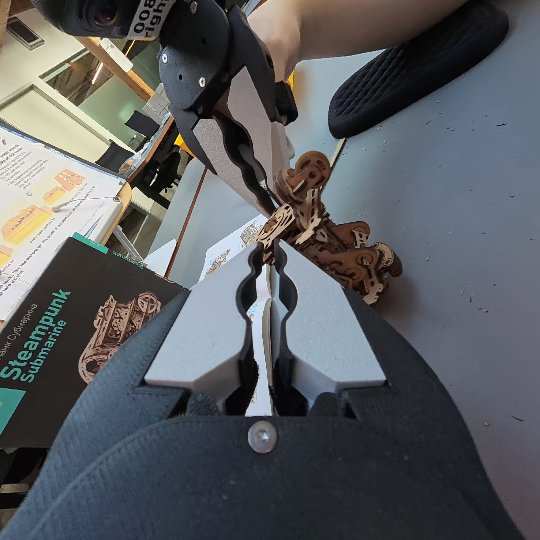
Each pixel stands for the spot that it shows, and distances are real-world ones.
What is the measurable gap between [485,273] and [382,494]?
0.162 metres

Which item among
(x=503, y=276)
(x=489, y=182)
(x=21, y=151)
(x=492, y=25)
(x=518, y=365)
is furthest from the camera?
(x=21, y=151)

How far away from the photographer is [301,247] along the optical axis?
149 millimetres

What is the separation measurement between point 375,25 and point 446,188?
18.7cm

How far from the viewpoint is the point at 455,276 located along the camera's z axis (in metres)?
0.163

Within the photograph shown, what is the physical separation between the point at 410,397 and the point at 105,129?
622.8cm

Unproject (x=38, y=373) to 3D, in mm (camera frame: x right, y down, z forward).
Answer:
(-213, 94, 229)

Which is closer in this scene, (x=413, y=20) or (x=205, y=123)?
(x=205, y=123)

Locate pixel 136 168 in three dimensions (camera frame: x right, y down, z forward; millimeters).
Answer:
(-1162, -887, 2128)

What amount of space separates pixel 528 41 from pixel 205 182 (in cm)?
57.5

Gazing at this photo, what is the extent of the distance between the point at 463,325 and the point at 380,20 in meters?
0.292

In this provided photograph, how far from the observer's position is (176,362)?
70mm

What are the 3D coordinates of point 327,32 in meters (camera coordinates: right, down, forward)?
(0.056, -0.230, 0.234)

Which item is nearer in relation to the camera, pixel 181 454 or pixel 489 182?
pixel 181 454

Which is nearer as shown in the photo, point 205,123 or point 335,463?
point 335,463

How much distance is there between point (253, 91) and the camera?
164 millimetres

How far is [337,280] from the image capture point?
161mm

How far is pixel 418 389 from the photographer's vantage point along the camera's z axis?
0.063 metres

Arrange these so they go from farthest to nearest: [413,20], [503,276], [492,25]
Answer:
[413,20] > [492,25] > [503,276]

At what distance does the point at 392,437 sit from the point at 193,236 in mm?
500

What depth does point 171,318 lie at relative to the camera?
0.083m

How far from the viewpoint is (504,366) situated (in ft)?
0.424

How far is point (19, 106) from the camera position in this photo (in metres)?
3.622
